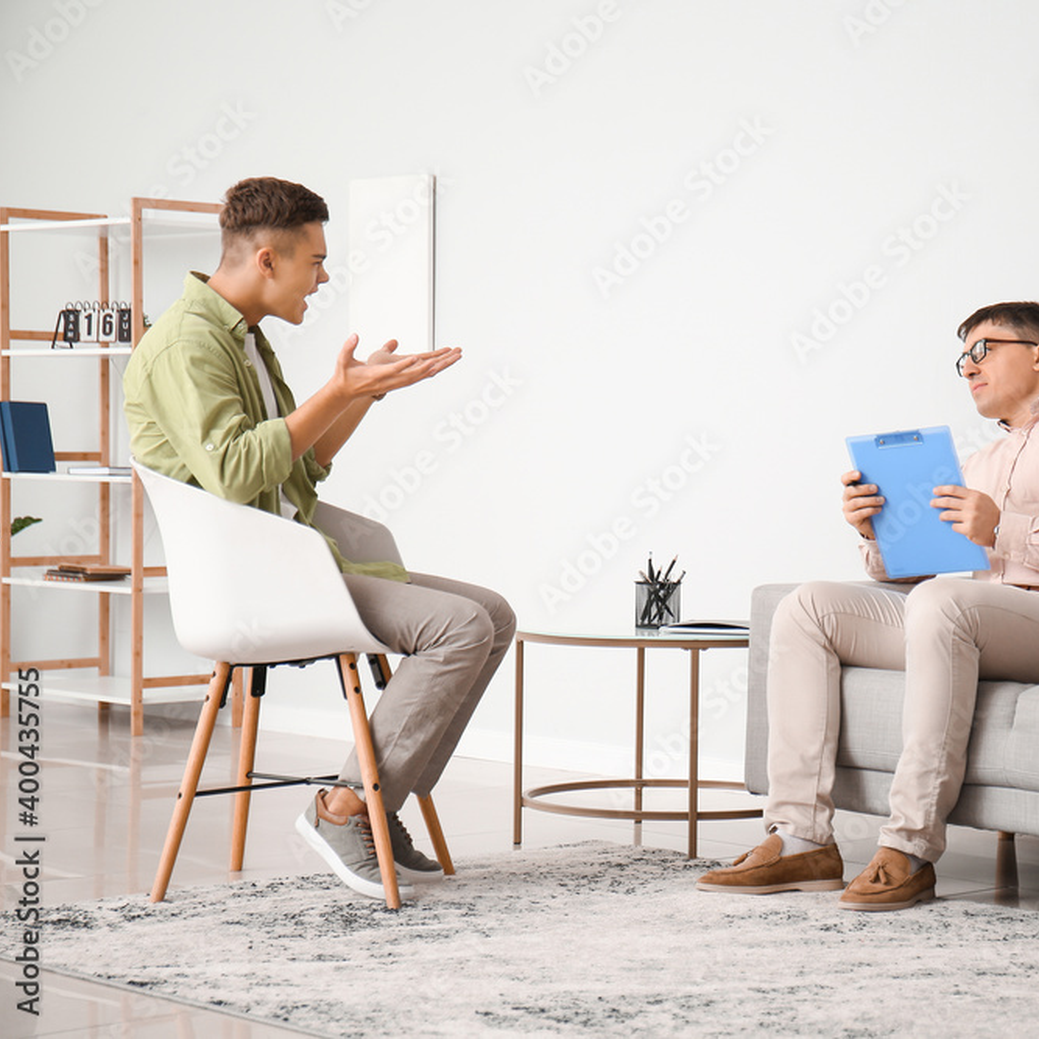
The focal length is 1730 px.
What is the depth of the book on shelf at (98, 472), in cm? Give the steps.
Endpoints: (66, 471), (131, 472)
Actual size: about 21.6 cm
Apparent size = sqrt((131 - 66)^2 + (472 - 471)^2) = 65 px
Distance = focal length * actual size / apparent size = 1730 * 21.6 / 65 = 574.9 cm
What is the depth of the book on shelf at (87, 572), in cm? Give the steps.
Endpoints: (46, 571), (130, 574)
Actual size: about 28.5 cm
Apparent size = sqrt((130 - 46)^2 + (574 - 571)^2) = 84 px
Distance = focal length * actual size / apparent size = 1730 * 28.5 / 84 = 587.0 cm
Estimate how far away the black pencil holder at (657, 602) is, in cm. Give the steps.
Endpoints: (658, 582), (657, 629)
Actual size: about 10.2 cm
Apparent size = sqrt((658 - 657)^2 + (629 - 582)^2) = 47 px
Distance = focal length * actual size / apparent size = 1730 * 10.2 / 47 = 375.4 cm
